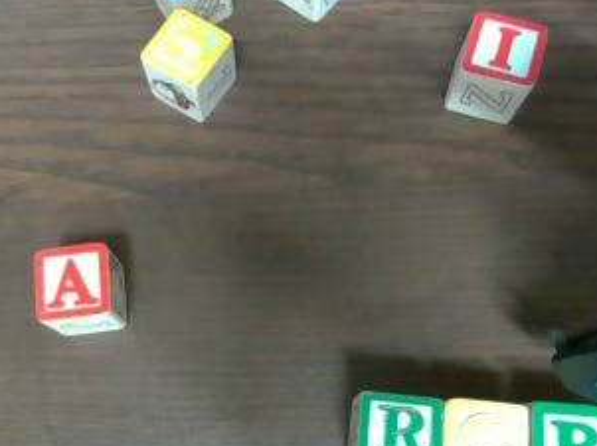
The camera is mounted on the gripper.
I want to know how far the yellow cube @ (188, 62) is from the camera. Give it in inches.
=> about 10.8 inches
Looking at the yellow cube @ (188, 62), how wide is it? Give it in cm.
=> about 4.0 centimeters
